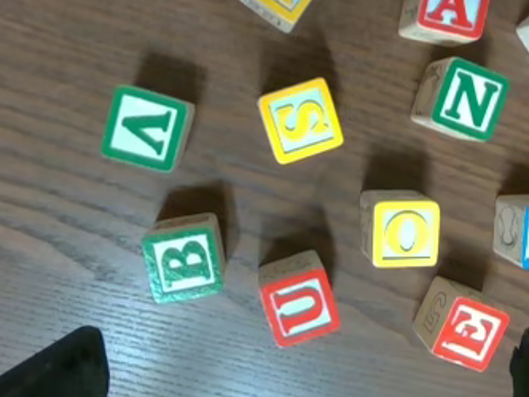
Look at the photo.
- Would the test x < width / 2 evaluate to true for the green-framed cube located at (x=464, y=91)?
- no
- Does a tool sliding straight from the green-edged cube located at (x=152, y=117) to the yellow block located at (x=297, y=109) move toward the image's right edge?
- yes
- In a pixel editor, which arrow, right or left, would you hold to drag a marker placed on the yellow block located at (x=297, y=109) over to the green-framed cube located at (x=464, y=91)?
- right
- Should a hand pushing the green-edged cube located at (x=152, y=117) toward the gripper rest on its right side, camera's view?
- no
